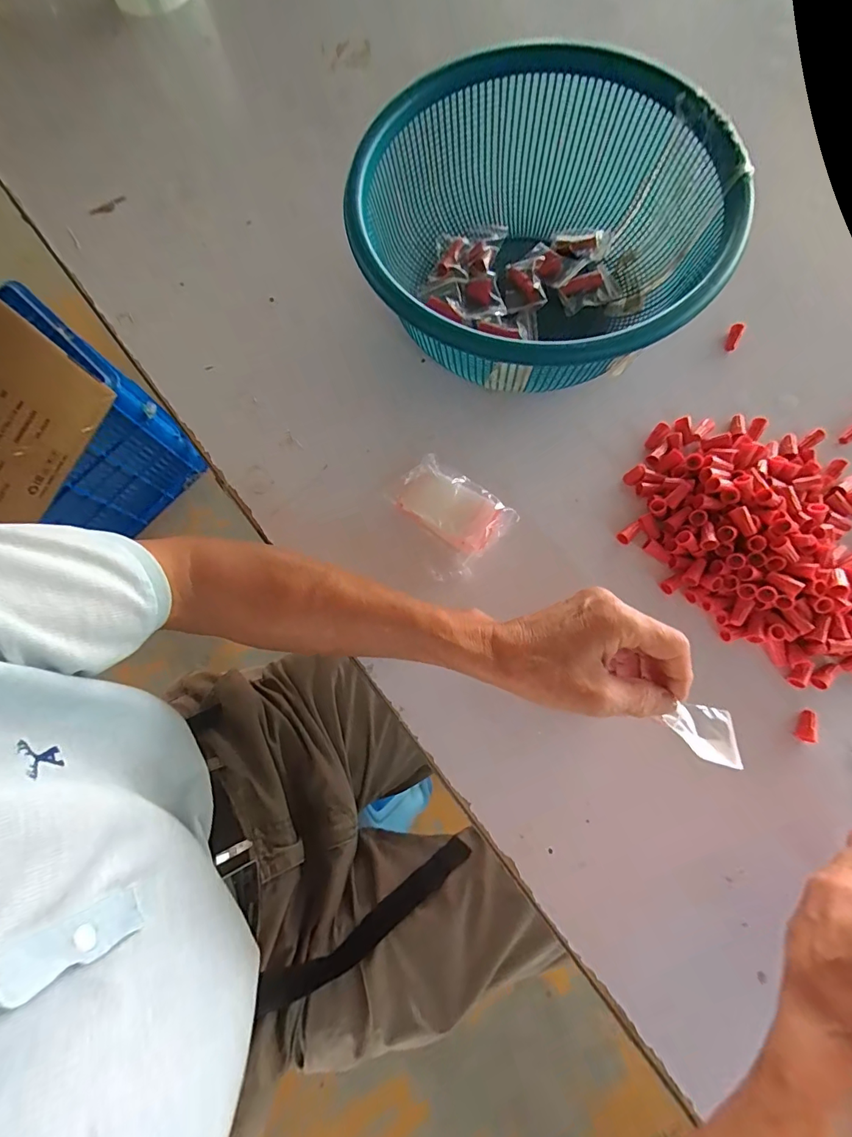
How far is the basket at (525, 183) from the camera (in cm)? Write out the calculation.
Opposite edges: (344, 217), (753, 217)
Actual size ≈ 34.1 cm
Size in pixels = 753 - 344 = 409 px
Focal length ≈ 440 px
Distance = focal length × actual size / size in pixels = 440 × 34.1 / 409 = 36.7 cm
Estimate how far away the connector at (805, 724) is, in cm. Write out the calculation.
Opposite edges: (806, 708), (806, 744)
Actual size ≈ 2.6 cm
Size in pixels = 744 - 708 = 36 px
Distance = focal length × actual size / size in pixels = 440 × 2.6 / 36 = 31.8 cm
